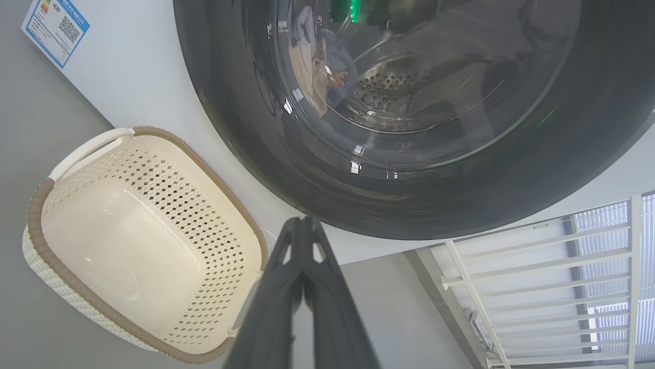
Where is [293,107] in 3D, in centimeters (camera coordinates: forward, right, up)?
(35.7, -4.4, 9.8)

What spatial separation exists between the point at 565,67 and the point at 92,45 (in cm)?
54.4

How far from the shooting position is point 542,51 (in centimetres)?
27.2

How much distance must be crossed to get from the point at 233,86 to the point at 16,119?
1.009 feet

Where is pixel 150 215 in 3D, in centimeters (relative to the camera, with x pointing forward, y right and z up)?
(46.0, -29.8, -5.3)

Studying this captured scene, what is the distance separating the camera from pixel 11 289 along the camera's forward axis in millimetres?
284

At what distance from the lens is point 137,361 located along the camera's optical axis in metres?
0.371

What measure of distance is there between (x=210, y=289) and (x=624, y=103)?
0.562m

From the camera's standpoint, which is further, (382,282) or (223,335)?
(382,282)

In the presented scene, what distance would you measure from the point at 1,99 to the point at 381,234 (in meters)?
0.537

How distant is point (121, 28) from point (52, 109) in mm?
177

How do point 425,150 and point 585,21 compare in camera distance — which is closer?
point 585,21

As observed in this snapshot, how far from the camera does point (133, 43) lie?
332 mm

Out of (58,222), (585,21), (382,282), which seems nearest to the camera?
(585,21)

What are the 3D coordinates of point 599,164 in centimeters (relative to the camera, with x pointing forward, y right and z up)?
(28.4, 26.6, 1.9)

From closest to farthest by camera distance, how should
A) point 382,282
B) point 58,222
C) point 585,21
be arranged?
point 585,21, point 58,222, point 382,282

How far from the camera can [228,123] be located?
0.339 metres

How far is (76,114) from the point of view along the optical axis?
40.1cm

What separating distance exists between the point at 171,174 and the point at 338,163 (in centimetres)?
26.2

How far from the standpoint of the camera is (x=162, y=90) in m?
0.366

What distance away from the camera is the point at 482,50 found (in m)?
0.306

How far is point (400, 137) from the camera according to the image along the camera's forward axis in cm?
37.5

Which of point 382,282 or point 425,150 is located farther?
point 382,282
